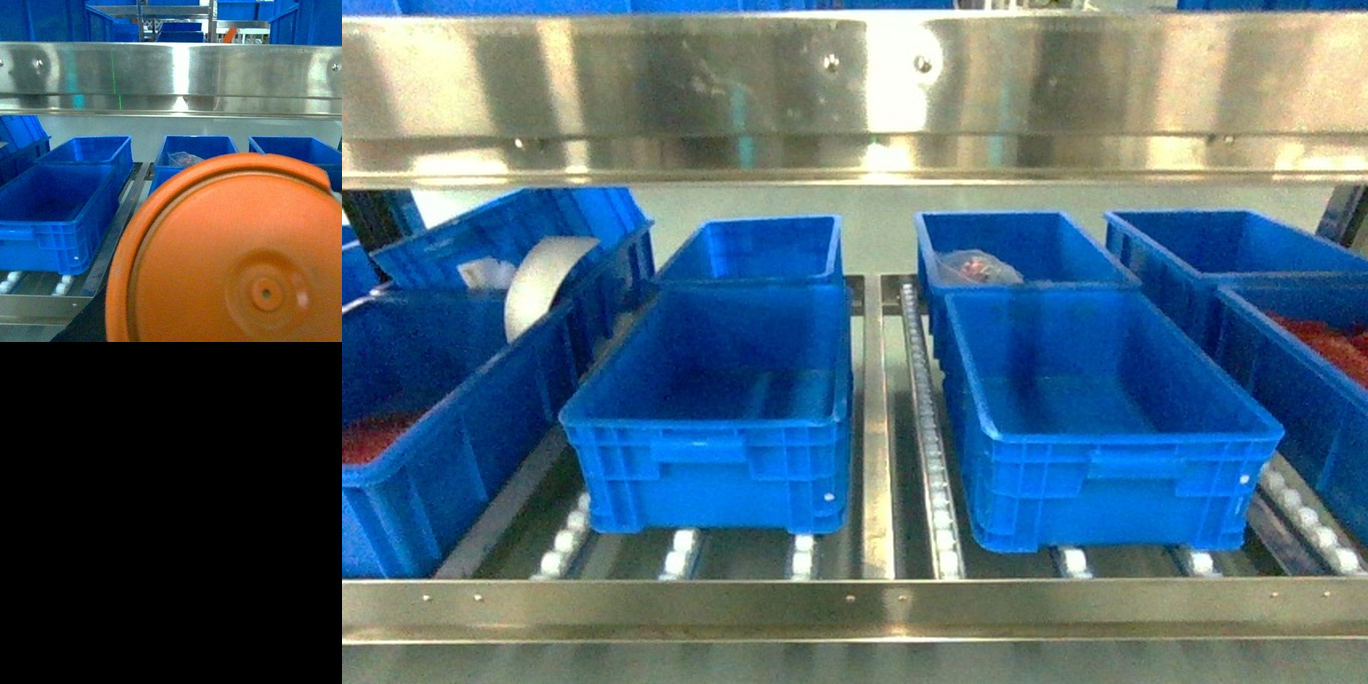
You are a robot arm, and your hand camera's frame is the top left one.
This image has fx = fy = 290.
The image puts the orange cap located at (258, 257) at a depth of 9 cm.
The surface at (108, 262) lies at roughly 77 cm from the camera.
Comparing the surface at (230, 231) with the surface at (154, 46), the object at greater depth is the surface at (154, 46).
